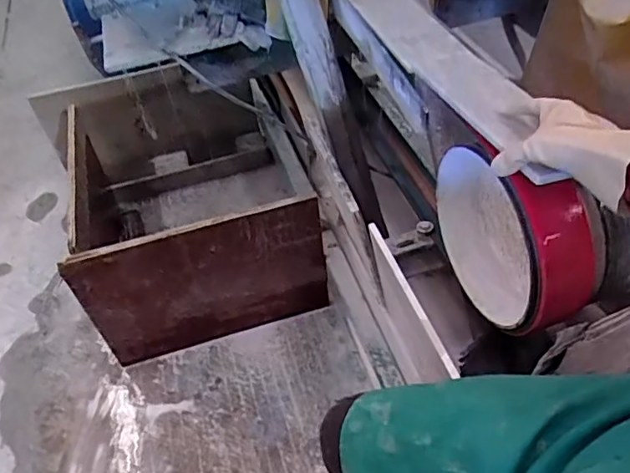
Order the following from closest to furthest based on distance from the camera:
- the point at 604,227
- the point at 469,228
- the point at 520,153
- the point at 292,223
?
the point at 520,153, the point at 604,227, the point at 469,228, the point at 292,223

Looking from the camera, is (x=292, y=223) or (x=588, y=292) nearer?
(x=588, y=292)

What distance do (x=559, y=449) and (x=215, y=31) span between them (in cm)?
100.1

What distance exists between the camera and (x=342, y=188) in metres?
0.915

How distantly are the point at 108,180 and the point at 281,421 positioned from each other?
3.476ft

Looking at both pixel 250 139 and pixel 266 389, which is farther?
pixel 250 139

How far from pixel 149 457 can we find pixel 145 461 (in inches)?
0.48

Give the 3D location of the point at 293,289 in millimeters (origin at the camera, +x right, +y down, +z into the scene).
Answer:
(-55, 136, 1393)

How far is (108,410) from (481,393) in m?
1.082

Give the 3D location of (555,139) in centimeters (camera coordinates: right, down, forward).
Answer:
(24.8, -10.1, 56.1)

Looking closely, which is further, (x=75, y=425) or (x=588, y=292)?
(x=75, y=425)

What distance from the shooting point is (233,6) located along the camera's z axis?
42.91 inches

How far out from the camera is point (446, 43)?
88.4cm

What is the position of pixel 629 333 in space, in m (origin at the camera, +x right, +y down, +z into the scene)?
(0.421, 0.129, 0.727)

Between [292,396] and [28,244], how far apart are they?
1054 millimetres

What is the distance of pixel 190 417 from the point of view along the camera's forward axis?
51.11 inches

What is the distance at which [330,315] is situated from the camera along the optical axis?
1.450 metres

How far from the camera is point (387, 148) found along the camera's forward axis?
1176mm

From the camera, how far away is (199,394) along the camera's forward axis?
1336 millimetres

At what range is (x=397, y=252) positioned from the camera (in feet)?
3.236

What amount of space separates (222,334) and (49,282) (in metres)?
0.615

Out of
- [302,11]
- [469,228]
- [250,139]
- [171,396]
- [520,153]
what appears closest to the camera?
[520,153]

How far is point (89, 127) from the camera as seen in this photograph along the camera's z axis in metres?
1.795
